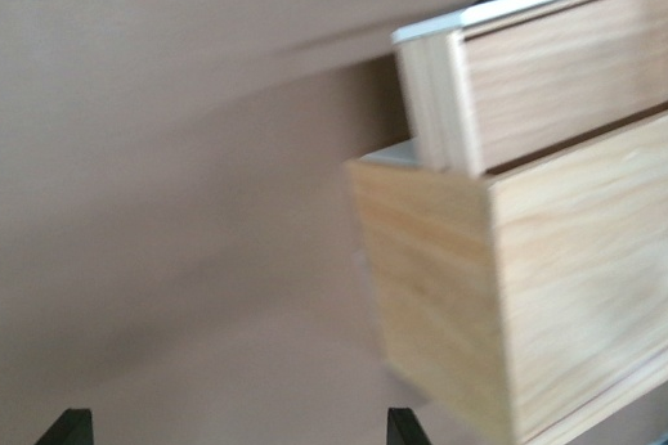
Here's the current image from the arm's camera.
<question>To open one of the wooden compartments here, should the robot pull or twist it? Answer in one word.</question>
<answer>Pull</answer>
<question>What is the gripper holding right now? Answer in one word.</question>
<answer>Nothing</answer>
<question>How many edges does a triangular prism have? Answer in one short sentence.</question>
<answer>A triangular prism has nine edges.</answer>
<question>is the drawer at x=552, y=57 on the gripper's right side
Yes or no?</question>
<answer>yes</answer>
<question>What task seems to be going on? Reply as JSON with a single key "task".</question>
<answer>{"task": "opening or closing a drawer"}</answer>
<question>depth of the drawer at x=552, y=57
I need it in centimetres. Answer in a sentence.</question>
<answer>Looking through the camera, the drawer at x=552, y=57 is about 41.2 cm away.</answer>
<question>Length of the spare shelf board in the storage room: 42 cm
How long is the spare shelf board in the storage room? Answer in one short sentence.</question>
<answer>The spare shelf board is 42 cm long.</answer>
